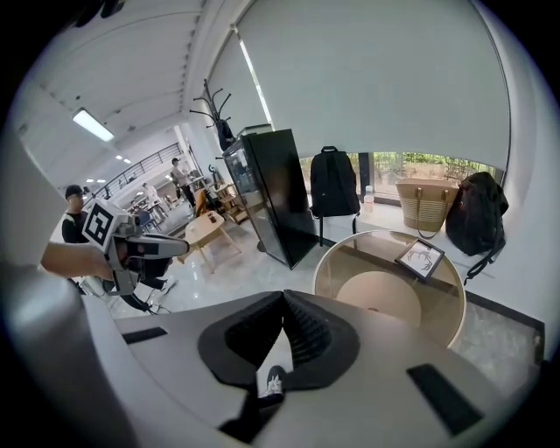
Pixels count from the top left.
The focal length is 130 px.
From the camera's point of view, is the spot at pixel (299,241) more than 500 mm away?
yes

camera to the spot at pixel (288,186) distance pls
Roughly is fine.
approx. 976 mm

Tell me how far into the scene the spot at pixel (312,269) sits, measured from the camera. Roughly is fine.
approx. 1150 mm

